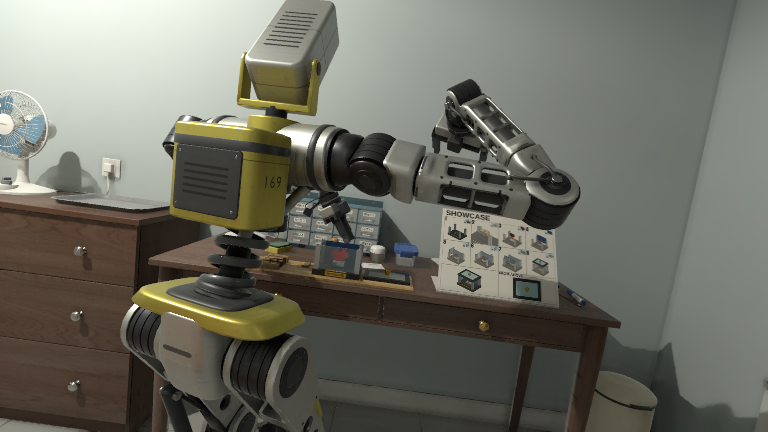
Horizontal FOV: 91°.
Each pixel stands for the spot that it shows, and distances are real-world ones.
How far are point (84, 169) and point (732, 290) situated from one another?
9.144 feet

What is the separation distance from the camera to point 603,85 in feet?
5.450

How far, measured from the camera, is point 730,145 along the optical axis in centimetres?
154.9

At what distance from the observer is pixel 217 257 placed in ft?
2.170

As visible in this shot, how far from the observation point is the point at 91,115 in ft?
5.680

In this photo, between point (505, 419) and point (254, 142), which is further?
point (505, 419)

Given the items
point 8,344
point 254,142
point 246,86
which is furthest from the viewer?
point 8,344

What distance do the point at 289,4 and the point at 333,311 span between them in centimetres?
87.7

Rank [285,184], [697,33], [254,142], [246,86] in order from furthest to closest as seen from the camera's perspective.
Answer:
[697,33] > [246,86] > [285,184] > [254,142]

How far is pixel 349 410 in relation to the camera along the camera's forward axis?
1785mm

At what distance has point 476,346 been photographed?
180.5 cm

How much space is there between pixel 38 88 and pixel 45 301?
1017 millimetres

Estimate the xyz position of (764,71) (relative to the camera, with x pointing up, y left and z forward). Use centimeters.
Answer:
(55.0, -144.8, 144.4)

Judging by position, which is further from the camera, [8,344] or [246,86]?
[8,344]

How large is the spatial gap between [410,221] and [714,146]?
133.9cm

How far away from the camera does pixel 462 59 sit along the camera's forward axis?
1664mm

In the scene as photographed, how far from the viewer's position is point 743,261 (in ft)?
4.680

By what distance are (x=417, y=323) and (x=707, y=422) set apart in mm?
1270

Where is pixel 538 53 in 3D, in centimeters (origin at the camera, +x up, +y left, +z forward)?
(70.8, -67.3, 165.3)

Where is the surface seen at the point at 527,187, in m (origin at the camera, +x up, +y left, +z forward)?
(0.046, -0.231, 0.610)

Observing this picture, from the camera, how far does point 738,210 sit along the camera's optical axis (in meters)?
1.475

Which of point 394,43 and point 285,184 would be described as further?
point 394,43

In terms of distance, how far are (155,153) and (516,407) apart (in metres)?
2.037
